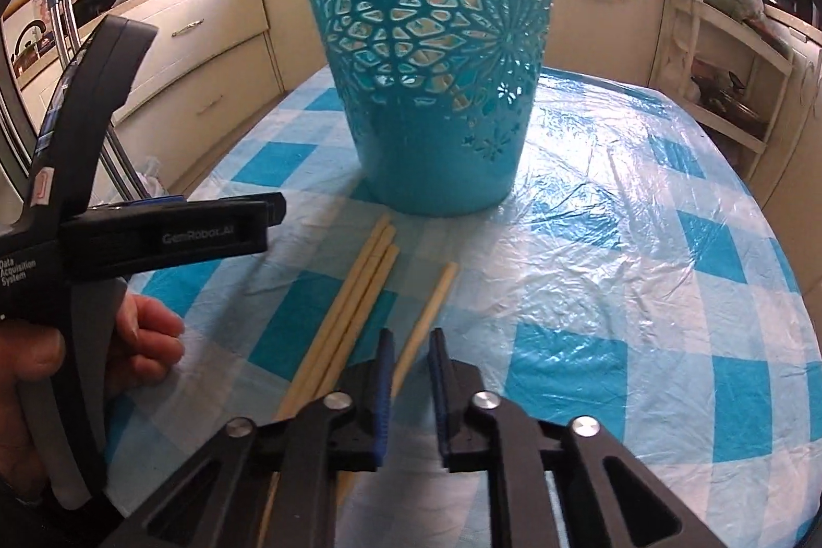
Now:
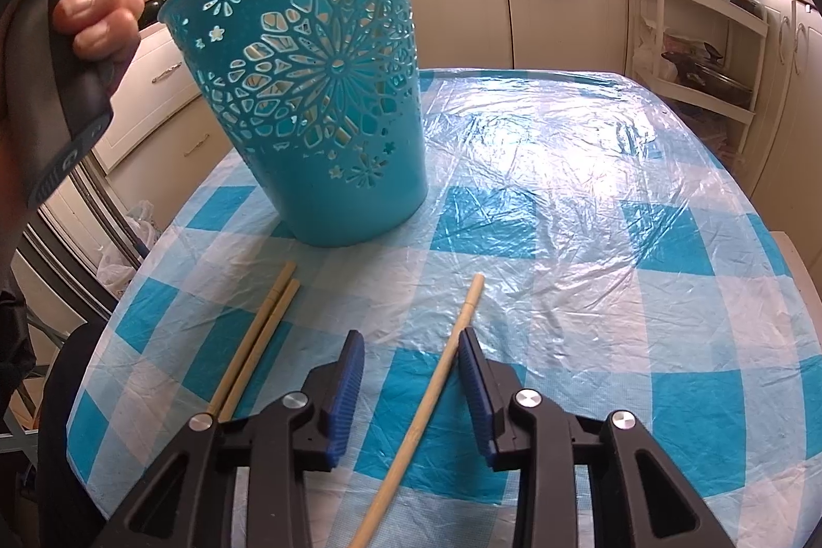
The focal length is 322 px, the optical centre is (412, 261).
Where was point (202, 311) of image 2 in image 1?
[268, 273]
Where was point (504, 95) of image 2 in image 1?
[563, 94]
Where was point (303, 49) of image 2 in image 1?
[486, 12]
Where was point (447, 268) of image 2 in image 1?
[550, 250]
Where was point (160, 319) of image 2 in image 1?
[207, 281]
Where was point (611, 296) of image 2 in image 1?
[679, 290]
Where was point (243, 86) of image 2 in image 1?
[406, 28]
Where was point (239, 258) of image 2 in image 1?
[312, 217]
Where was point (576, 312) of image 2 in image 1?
[657, 301]
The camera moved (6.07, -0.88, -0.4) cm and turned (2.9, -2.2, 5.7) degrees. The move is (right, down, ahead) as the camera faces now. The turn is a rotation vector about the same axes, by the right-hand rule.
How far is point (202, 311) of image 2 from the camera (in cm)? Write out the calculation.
Same point in image 1: (268, 273)
Lens distortion: too large to triangulate
Depth ~ 16.7 cm
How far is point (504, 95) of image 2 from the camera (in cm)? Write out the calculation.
Same point in image 1: (563, 94)
Lens distortion: too large to triangulate
Depth ~ 28.0 cm
